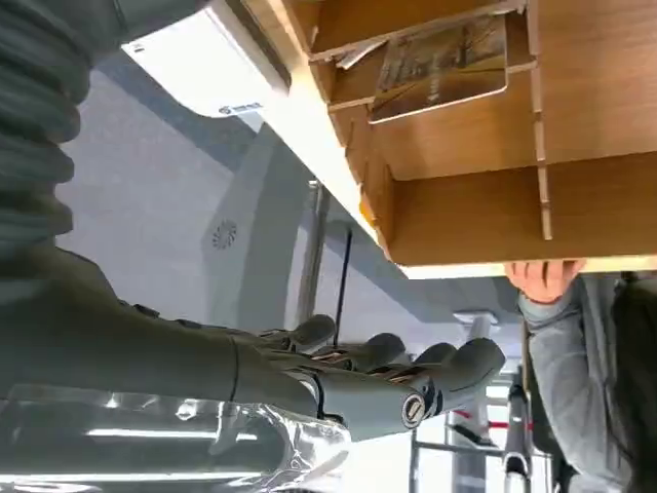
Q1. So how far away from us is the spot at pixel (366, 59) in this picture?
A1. Around 221 millimetres.

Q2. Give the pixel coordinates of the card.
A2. (440, 68)

